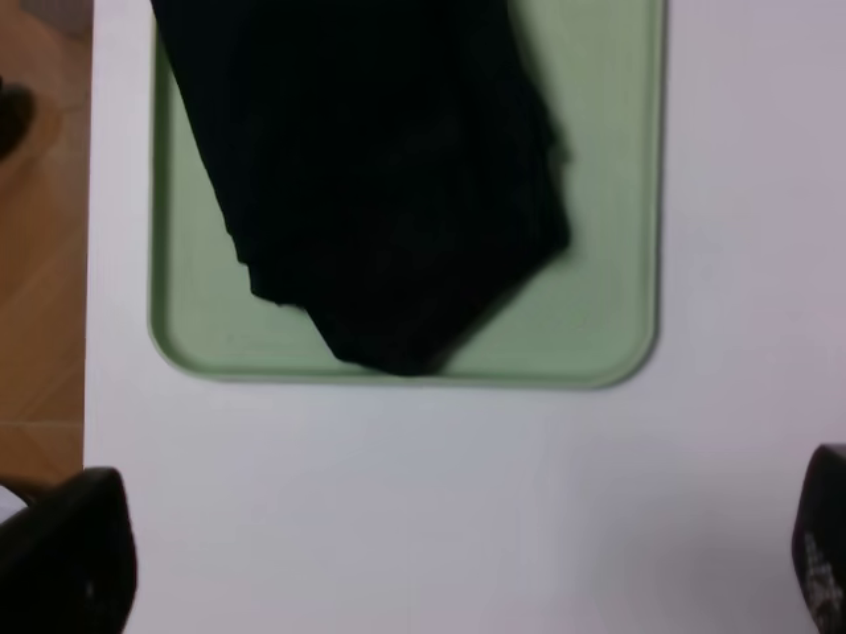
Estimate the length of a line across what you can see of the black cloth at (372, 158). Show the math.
True size ≈ 17.1 cm
Edge pixels: (222, 209), (540, 103)
Size in the image = √((540 - 222)² + (209 - 103)²) = 335 px
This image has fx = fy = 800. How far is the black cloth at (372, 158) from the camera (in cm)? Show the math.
Distance from the camera = focal length × true size / size in the image = 800 × 17.1 / 335 = 40.8 cm
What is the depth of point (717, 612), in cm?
41.0
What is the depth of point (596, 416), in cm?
41.9
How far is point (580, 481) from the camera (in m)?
0.419
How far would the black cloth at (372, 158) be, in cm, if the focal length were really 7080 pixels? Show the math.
Distance from the camera = focal length × true size / size in the image = 7080 × 17.1 / 335 = 361.4 cm
